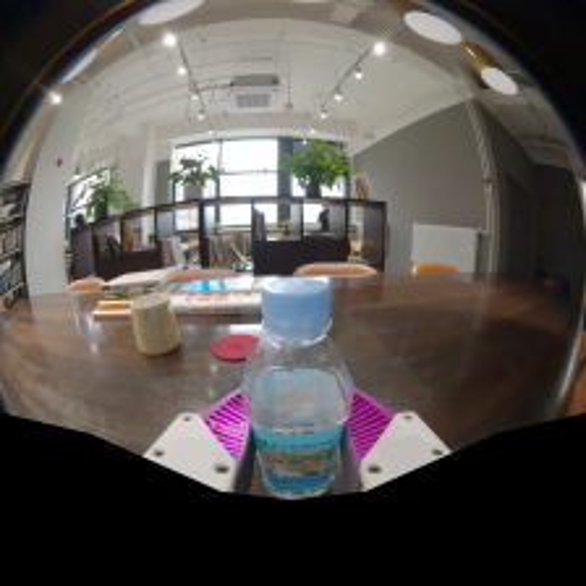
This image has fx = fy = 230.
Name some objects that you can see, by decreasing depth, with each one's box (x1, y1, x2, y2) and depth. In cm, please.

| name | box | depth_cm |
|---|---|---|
| green potted plant | [283, 141, 353, 199] | 166.1 |
| green potted plant | [170, 157, 220, 199] | 161.5 |
| orange chair | [411, 262, 458, 275] | 109.1 |
| orange chair | [293, 262, 379, 277] | 99.1 |
| orange chair | [170, 267, 241, 283] | 92.9 |
| book | [175, 277, 269, 296] | 65.8 |
| book | [102, 267, 181, 293] | 57.3 |
| book | [170, 290, 262, 314] | 52.8 |
| red round coaster | [212, 335, 259, 361] | 37.7 |
| beige cup | [131, 293, 181, 356] | 33.0 |

